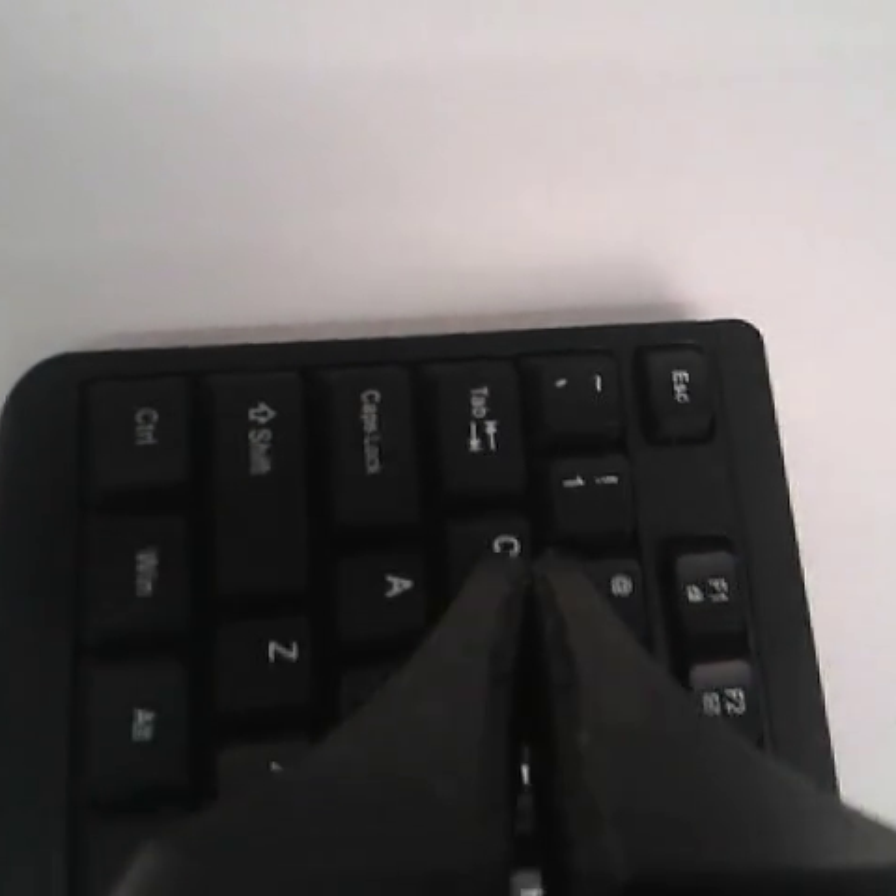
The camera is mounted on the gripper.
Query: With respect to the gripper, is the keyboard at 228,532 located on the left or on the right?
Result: Left for the keyboard at 228,532.
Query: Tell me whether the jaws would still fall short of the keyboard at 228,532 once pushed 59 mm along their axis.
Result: No
